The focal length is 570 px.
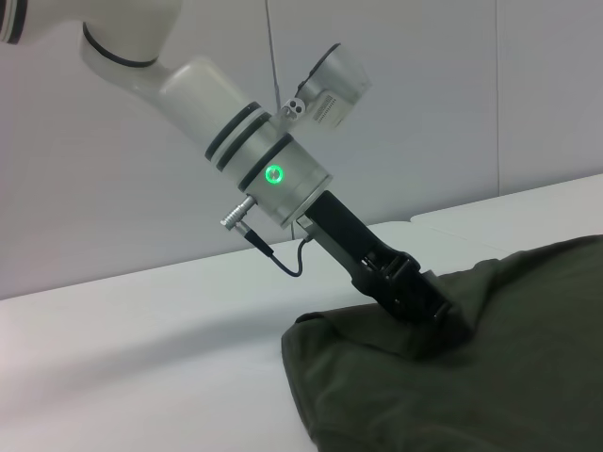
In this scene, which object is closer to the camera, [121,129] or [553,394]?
[553,394]

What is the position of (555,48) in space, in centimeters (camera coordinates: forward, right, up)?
(96.9, 41.7, 30.1)

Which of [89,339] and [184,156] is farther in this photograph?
[184,156]

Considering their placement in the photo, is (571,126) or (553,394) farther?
(571,126)

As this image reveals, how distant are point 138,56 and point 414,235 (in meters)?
0.47

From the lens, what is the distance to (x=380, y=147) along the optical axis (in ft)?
2.90

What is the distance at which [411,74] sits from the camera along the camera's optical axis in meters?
0.88

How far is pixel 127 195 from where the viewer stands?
0.75 m

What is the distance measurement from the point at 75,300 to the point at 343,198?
406 millimetres

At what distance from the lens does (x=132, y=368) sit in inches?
19.67

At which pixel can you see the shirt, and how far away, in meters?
(491,378), 0.409 meters

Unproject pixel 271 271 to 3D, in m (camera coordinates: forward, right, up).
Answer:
(0.718, -0.045, -0.056)

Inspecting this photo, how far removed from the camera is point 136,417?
0.42 meters

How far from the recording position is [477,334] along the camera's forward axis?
47.7cm

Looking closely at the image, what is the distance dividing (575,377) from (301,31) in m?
0.58

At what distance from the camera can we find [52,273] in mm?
737

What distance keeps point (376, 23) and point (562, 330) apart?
54.2 cm

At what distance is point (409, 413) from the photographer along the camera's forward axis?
371mm
